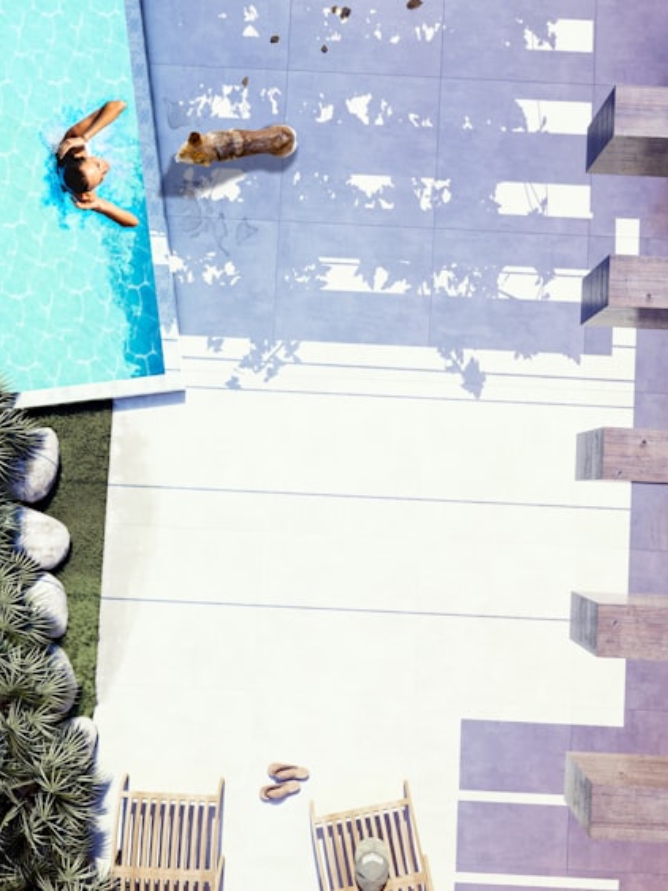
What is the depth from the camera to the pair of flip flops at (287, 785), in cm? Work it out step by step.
Opposite edges: (260, 799), (309, 771)
True size across the line of sight ~ 37.4 cm
Size in the image = sqrt((309 - 260)**2 + (799 - 771)**2) = 56 px
Focal length ~ 890 px
Distance from the camera = focal length * true size / size in the image = 890 * 37.4 / 56 = 594.4 cm
